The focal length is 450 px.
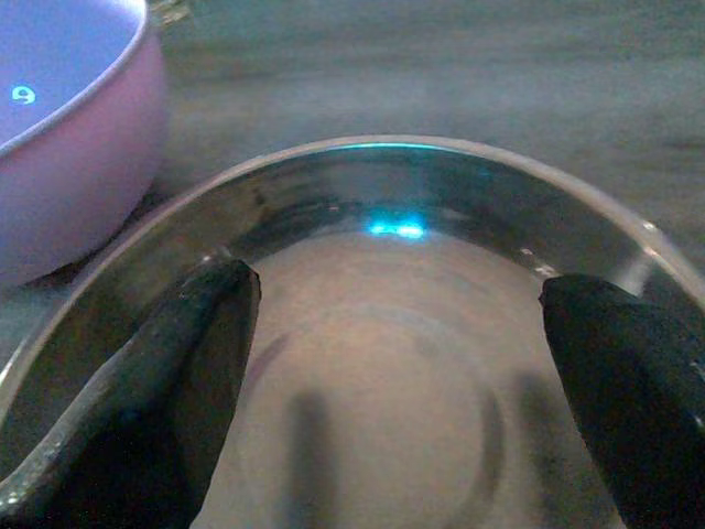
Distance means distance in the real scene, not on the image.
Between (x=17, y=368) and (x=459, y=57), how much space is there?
215 mm

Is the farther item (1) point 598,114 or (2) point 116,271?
(1) point 598,114

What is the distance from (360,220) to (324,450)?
73mm

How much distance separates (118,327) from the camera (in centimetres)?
12.8

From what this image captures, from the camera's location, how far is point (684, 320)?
0.343 feet

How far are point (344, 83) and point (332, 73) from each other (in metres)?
0.013

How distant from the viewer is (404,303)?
0.140 metres

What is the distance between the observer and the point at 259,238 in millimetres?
150

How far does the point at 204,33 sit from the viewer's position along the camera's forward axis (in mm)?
277

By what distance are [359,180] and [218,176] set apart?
45mm

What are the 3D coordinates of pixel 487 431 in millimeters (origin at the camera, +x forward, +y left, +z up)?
(112, -34, -44)

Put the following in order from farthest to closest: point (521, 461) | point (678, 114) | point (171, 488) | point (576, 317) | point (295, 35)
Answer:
point (295, 35)
point (678, 114)
point (521, 461)
point (576, 317)
point (171, 488)

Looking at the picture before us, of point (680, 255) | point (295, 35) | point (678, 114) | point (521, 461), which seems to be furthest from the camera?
point (295, 35)

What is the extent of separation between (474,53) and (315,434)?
0.192m

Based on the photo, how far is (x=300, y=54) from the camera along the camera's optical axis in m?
0.243

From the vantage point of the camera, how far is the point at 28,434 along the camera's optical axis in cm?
10.4

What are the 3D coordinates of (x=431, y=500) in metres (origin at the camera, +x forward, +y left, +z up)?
(0.104, -0.019, -0.057)

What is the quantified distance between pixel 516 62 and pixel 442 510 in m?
0.193

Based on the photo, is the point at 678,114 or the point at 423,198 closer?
the point at 423,198

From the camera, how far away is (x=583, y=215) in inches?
5.00

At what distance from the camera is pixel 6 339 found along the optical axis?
152 mm

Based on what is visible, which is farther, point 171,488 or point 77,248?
point 77,248

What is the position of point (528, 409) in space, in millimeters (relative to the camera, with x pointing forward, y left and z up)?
(114, -45, -39)
